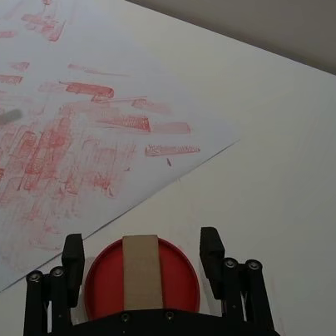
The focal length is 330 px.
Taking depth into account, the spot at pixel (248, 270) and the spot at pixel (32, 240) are 134 millimeters apart.
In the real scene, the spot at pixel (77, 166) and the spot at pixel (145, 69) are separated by 124 millimeters, point to point.
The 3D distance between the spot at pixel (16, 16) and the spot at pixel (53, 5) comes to 43 millimeters.
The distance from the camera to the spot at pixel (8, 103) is 265 millimeters.
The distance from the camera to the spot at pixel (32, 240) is 204 millimeters.
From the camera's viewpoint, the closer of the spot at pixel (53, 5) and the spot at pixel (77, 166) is the spot at pixel (77, 166).
